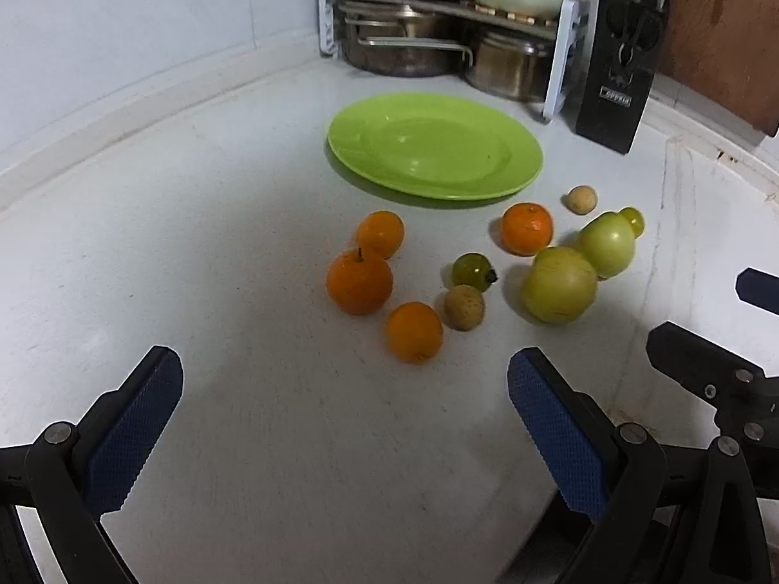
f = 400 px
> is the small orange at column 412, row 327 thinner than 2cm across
no
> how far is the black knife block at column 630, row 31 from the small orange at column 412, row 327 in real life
around 41.2cm
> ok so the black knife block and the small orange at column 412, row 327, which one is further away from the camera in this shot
the black knife block
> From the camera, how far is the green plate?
around 39.8cm
